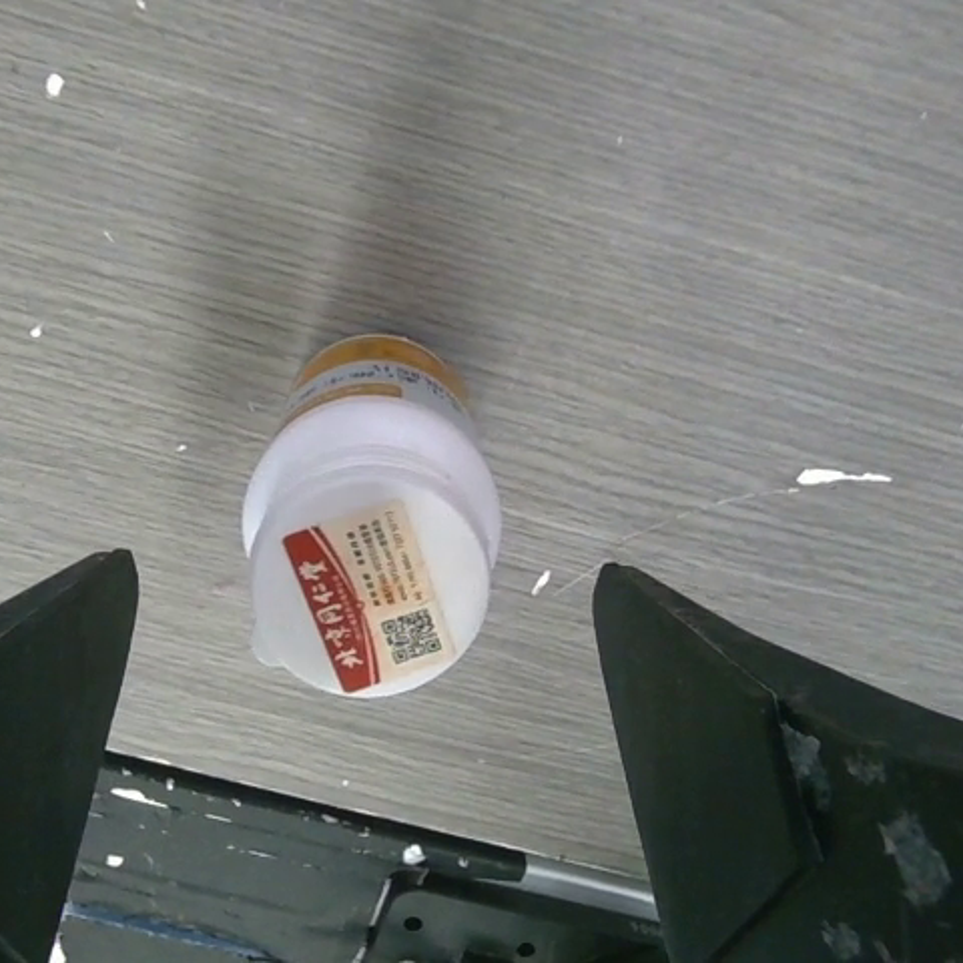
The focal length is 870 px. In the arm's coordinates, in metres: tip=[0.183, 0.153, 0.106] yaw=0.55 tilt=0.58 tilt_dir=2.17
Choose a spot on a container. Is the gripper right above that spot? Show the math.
Container: at (372, 496)
Spot straight below the gripper: (356, 582)
Offset right in the image ≈ 0.003 m
Offset up in the image ≈ 0.018 m
Image right, in the arm's axes = (cos(yaw), sin(yaw)) = (cos(0.55), sin(0.55)) = (0.853, 0.523)
Image up, in the arm's axes = (-sin(yaw), cos(yaw)) = (-0.523, 0.853)
Move = offset right × image right + offset up × image up = 0.003 × (0.853, 0.523) + 0.018 × (-0.523, 0.853) = (-0.007, 0.017) m
Target = tip + move = (0.183, 0.153) + (-0.007, 0.017) = (0.176, 0.170) m
Distance to move = √((-0.007)² + 0.017²) = 0.018 m
Lined up (within 0.02 m)? 0.018 < 0.02, so yes
